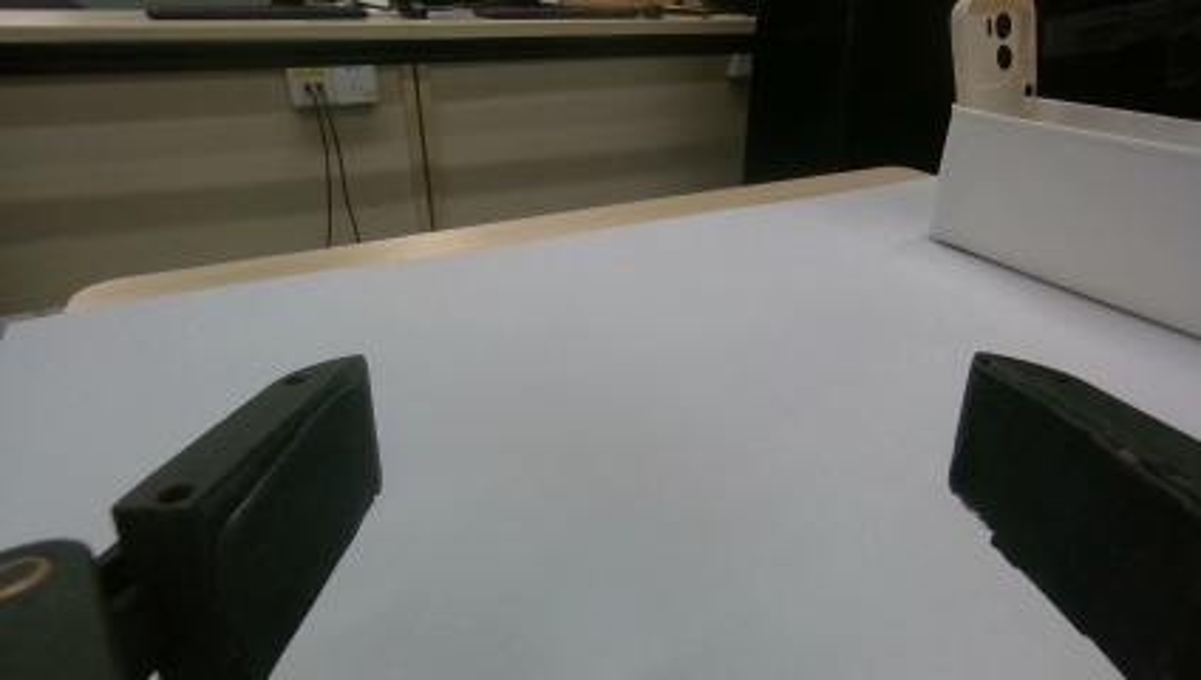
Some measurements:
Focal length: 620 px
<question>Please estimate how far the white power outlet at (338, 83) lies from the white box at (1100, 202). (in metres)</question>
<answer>1.292 meters.</answer>
